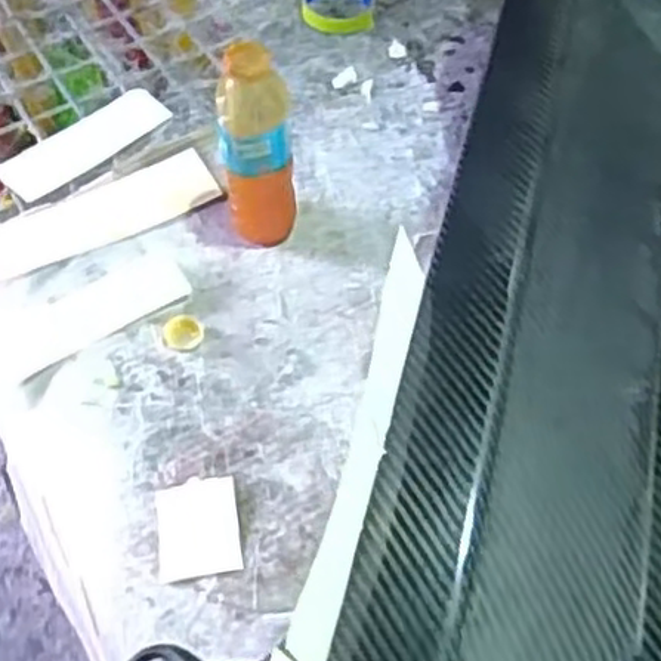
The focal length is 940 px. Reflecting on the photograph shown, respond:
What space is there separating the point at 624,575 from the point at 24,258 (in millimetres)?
601

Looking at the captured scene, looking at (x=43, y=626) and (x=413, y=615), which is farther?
(x=43, y=626)

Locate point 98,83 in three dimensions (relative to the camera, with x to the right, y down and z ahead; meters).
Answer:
(-0.258, -0.274, 0.997)

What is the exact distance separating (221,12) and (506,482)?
0.807 metres

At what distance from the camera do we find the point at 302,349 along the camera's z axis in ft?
2.645

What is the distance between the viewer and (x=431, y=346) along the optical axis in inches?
17.20

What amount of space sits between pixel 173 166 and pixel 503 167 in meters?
0.487

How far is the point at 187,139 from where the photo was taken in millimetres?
921

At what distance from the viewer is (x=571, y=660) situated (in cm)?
39.7

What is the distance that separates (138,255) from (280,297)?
0.136 m

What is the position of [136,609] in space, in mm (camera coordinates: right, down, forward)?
(-140, 195, 688)

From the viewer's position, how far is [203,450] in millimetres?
749

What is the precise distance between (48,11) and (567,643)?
93.0 centimetres

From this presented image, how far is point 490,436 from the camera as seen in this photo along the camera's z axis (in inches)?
16.11

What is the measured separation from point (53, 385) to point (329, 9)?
557mm

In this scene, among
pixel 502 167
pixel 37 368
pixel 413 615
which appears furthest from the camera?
pixel 37 368

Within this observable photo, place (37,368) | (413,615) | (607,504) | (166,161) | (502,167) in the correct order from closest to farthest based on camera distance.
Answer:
(413,615)
(607,504)
(502,167)
(37,368)
(166,161)

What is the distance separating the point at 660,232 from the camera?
52.5cm

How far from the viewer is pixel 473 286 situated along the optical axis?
1.468 feet

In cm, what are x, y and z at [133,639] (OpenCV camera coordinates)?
(-14.0, 21.4, 68.2)

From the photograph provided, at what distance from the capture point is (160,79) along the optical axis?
995 mm

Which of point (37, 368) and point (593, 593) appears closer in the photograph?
point (593, 593)

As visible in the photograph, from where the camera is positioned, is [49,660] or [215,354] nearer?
[215,354]
